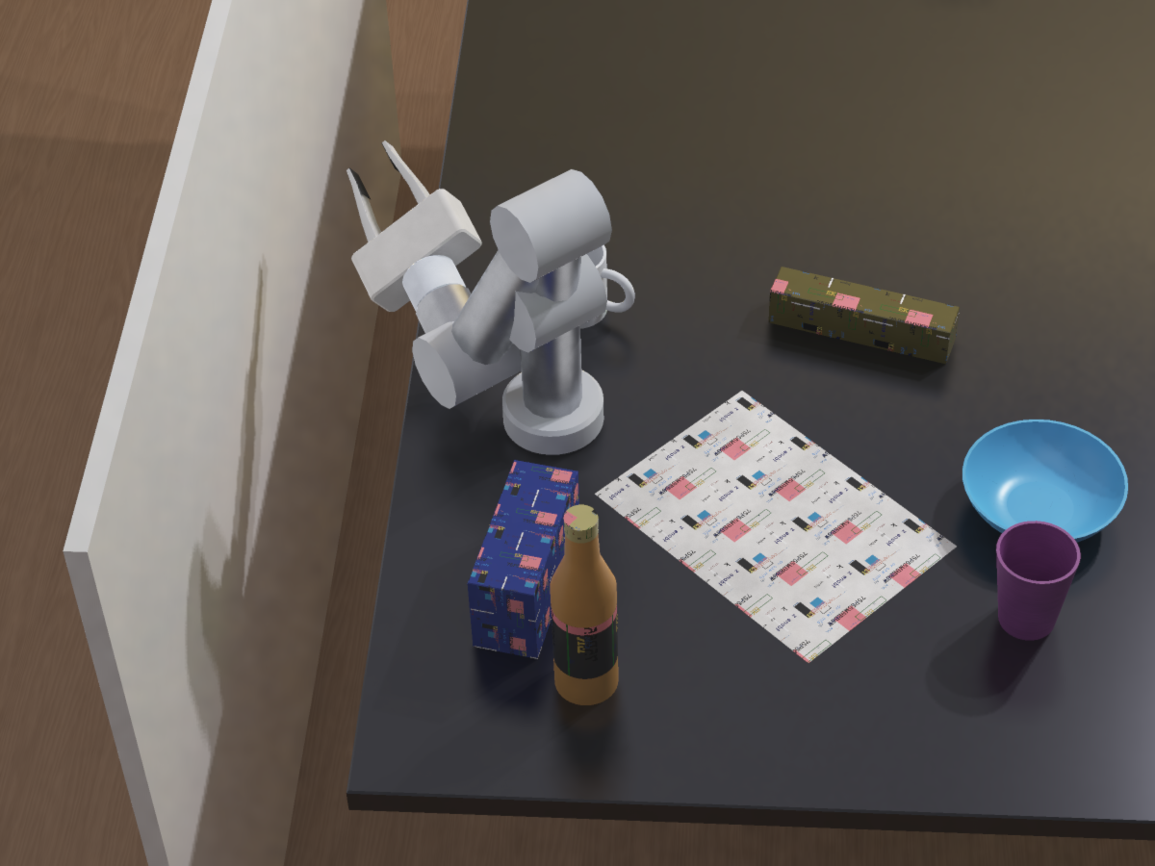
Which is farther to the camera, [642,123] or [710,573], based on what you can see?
[642,123]

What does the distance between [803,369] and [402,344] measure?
1.07 metres

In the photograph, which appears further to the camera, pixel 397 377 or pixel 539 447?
pixel 397 377

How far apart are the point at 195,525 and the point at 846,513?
0.64 metres

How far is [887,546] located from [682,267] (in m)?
0.45

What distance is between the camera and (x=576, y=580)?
216.2 centimetres

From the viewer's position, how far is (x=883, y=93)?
288.3 cm

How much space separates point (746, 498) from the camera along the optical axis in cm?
244.8

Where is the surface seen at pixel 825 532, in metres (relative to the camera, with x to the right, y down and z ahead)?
(0.245, 0.099, 2.415)

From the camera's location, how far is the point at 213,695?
248.3 centimetres

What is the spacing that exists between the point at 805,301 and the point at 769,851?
723mm

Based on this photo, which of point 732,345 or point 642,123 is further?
point 642,123

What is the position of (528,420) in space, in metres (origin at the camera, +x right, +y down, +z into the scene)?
(-0.049, -0.013, 2.482)

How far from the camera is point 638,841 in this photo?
2.93 m

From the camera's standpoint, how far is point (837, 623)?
2336 mm

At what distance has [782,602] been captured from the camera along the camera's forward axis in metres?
2.35

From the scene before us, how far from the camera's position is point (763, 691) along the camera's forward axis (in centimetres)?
228.2
